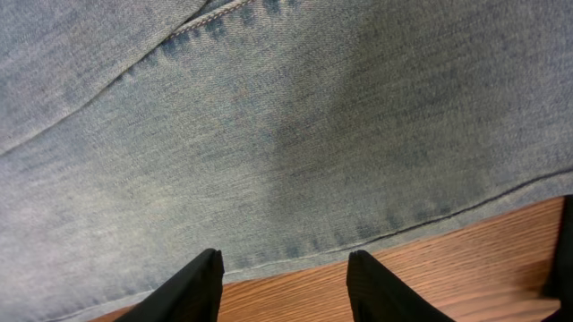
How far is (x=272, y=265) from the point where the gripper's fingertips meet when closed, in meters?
0.105

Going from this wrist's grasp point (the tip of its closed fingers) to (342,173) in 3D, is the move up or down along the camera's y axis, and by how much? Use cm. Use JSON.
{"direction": "up", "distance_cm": 2.8}

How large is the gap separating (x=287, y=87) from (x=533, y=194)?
0.433 ft

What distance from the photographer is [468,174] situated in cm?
14.4

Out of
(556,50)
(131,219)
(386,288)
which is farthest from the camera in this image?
(131,219)

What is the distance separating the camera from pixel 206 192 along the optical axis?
174 millimetres

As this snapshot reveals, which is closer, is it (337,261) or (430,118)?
(430,118)

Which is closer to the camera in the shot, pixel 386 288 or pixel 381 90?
pixel 386 288

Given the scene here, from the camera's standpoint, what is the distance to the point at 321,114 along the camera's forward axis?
0.141 metres

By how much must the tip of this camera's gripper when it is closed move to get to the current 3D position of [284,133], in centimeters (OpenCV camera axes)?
(0.0, -4.8, 5.4)

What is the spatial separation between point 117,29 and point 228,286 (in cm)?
17.8

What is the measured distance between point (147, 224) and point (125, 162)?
0.047 m

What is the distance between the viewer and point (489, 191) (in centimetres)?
14.5

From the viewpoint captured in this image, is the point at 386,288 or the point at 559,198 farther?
the point at 559,198

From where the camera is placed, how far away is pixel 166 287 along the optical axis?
0.219ft

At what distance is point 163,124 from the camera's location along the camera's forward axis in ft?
0.517

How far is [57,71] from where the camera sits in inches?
5.97

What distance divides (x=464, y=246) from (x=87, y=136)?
228 millimetres

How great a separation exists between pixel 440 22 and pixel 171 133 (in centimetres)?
13.8

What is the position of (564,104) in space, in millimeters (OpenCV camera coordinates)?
(120, -24, 123)

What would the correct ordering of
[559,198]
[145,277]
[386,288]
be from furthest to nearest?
[145,277] → [559,198] → [386,288]

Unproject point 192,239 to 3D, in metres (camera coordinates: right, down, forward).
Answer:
(-0.062, 0.054, 0.195)

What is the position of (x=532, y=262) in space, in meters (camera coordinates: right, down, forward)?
(0.141, 0.059, 0.164)

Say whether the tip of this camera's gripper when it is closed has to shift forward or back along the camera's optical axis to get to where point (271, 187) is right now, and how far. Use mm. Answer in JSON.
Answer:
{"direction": "forward", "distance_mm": 71}

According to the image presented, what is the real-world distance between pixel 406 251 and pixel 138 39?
0.612ft

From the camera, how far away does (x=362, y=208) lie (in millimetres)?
163

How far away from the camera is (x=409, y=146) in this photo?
142 mm
